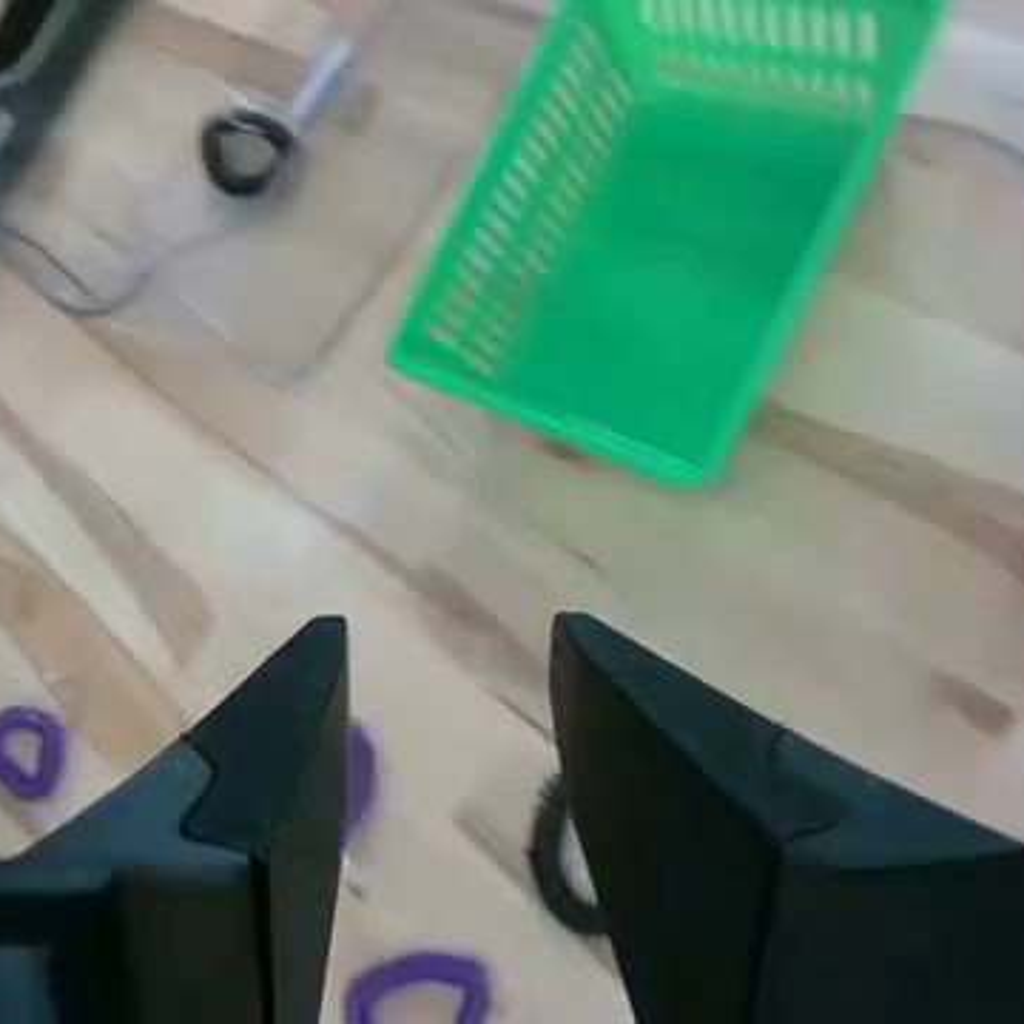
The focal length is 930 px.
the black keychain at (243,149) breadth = 0.040 m
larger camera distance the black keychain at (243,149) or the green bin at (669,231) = The black keychain
